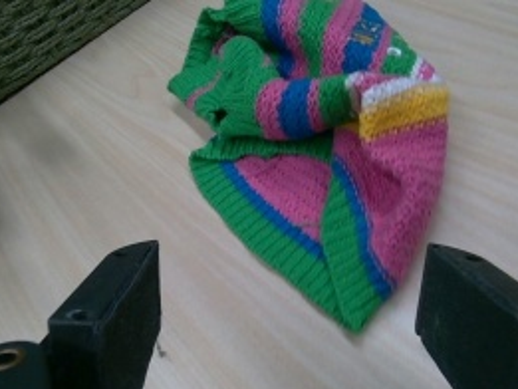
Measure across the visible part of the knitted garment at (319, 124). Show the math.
True size ≈ 13.0 cm
Opposite edges: (233, 230), (396, 32)
Apparent size = sqrt((396 - 233)^2 + (230 - 32)^2) = 256 px
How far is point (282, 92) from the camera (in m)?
0.197
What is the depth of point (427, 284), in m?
0.095
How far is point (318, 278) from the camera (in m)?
0.192
